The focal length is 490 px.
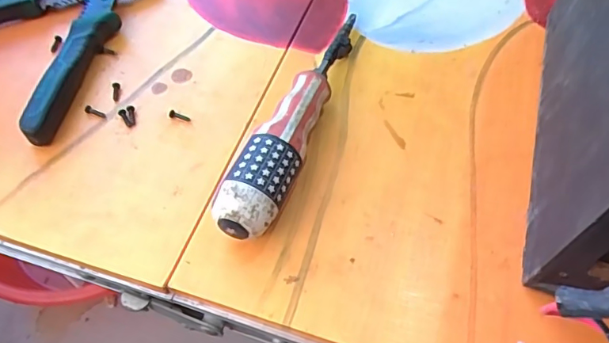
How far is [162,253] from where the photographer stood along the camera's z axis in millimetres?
250

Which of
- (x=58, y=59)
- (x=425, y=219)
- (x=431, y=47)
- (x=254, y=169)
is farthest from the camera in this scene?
(x=431, y=47)

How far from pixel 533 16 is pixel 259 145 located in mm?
254

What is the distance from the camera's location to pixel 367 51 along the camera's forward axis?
33.9cm

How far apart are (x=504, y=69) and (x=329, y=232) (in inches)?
7.00

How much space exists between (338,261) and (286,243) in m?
0.029

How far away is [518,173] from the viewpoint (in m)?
0.287

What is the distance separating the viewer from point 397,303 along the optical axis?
24.2 cm

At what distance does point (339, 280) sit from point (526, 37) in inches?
9.25

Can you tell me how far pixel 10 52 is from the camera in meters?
0.328

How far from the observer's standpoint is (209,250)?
0.833 ft

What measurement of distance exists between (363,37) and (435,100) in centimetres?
7.2

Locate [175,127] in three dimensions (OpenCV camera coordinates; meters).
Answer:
(-0.078, -0.026, 0.296)

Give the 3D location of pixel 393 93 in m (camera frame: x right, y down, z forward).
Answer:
(0.059, -0.051, 0.317)

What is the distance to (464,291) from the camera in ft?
0.811

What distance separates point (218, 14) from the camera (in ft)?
1.150

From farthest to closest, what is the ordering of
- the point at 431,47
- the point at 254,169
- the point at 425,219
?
the point at 431,47, the point at 425,219, the point at 254,169

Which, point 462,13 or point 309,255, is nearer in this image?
point 309,255

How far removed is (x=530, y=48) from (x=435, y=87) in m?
0.083

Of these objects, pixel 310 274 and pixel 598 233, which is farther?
pixel 310 274

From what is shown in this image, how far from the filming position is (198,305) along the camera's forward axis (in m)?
0.249

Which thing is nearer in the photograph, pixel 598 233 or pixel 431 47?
pixel 598 233

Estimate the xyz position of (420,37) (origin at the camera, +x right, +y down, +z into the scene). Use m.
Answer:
(0.083, -0.096, 0.348)
